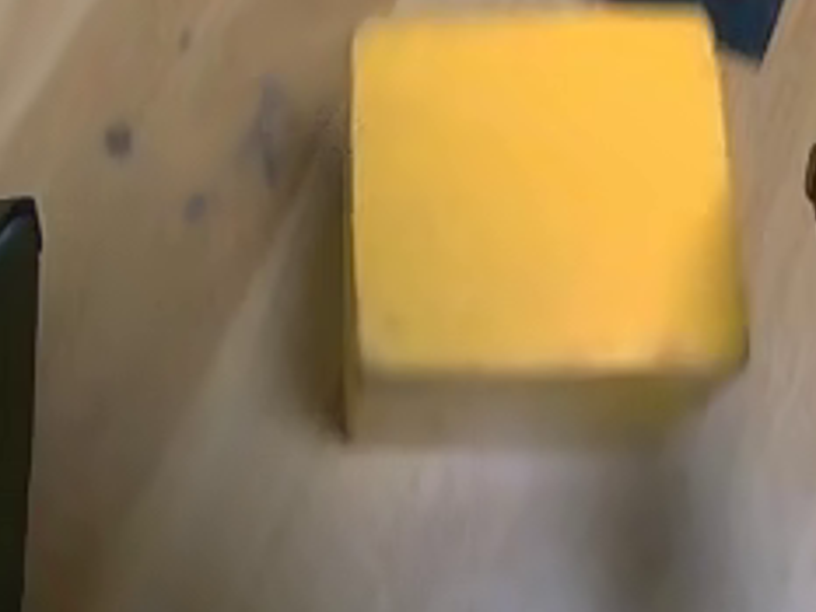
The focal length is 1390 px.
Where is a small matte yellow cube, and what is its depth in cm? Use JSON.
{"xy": [544, 264], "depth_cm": 13.1}
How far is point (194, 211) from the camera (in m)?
0.175
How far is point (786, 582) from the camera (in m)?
0.157
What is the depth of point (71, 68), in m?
0.183
